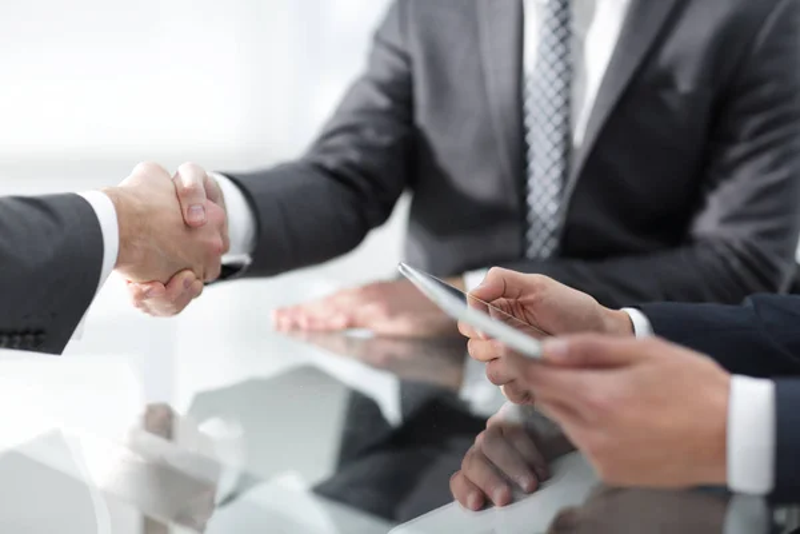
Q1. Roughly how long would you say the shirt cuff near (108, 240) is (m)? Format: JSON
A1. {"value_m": 0.118}

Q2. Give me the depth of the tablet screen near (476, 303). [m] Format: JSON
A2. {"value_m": 0.933}

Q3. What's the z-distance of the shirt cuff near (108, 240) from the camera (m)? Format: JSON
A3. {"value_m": 1.094}

